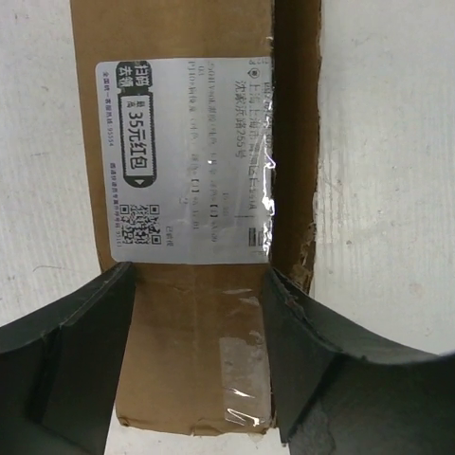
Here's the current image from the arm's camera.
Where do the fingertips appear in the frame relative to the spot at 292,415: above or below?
above

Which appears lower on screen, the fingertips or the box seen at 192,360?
the box seen at 192,360

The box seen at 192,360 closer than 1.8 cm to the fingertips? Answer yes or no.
no

